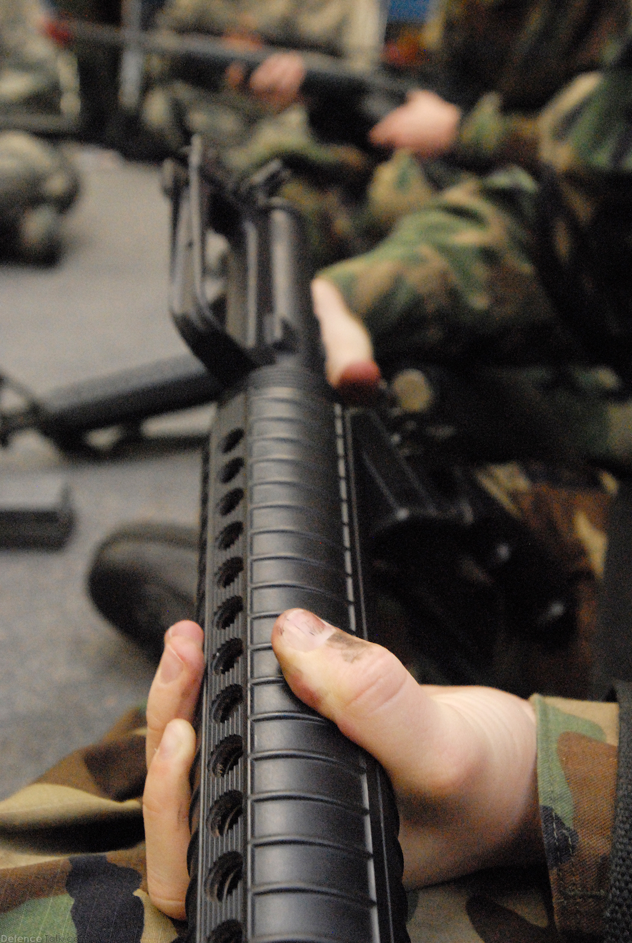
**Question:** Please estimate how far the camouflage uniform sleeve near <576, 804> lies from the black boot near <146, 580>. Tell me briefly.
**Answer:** I'd say 0.47 metres.

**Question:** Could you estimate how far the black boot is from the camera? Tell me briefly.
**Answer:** Estimated at 0.83 metres.

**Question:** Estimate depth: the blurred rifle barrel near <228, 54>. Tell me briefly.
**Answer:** Its depth is about 1.78 metres.

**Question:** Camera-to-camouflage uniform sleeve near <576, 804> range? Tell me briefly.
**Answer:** About 0.44 metres.

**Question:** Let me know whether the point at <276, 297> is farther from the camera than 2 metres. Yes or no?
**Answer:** No

